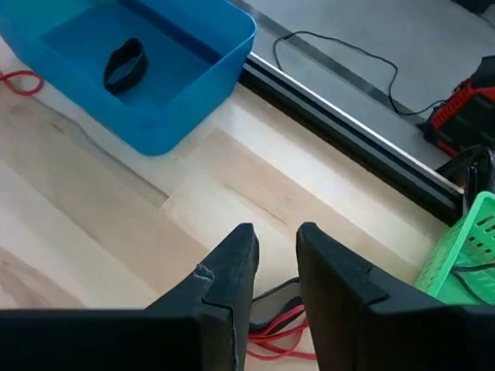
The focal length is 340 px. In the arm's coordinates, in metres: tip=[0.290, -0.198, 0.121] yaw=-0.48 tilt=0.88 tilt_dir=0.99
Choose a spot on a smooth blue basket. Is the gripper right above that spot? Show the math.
Smooth blue basket: at (63, 35)
Going straight down, the gripper lands at: (239, 305)
Gap right in the picture: about -0.167 m
Gap up in the picture: about 0.226 m
Picture right, in the arm's axes = (cos(yaw), sin(yaw)) = (cos(-0.48), sin(-0.48)) = (0.887, -0.462)
Picture up, in the arm's axes = (-sin(yaw), cos(yaw)) = (0.462, 0.887)
Move = gap right * picture right + gap up * picture up = -0.167 * (0.887, -0.462) + 0.226 * (0.462, 0.887) = (-0.044, 0.278) m
Goal = tip + move = (0.290, -0.198) + (-0.044, 0.278) = (0.246, 0.080) m
Distance to move = sqrt((-0.044)^2 + 0.278^2) = 0.281 m
Lined up (within 0.02 m)? 0.281 >= 0.02, so no
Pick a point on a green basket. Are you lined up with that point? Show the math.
Green basket: at (494, 236)
Going straight down, the gripper lands at: (239, 305)
Gap right in the picture: about 0.182 m
Gap up in the picture: about 0.047 m
Picture right, in the arm's axes = (cos(yaw), sin(yaw)) = (cos(-0.48), sin(-0.48)) = (0.887, -0.462)
Picture up, in the arm's axes = (-sin(yaw), cos(yaw)) = (0.462, 0.887)
Move = gap right * picture right + gap up * picture up = 0.182 * (0.887, -0.462) + 0.047 * (0.462, 0.887) = (0.183, -0.042) m
Goal = tip + move = (0.290, -0.198) + (0.183, -0.042) = (0.473, -0.240) m
Distance to move = sqrt(0.183^2 + (-0.042)^2) = 0.188 m
Lined up (within 0.02 m)? 0.188 >= 0.02, so no
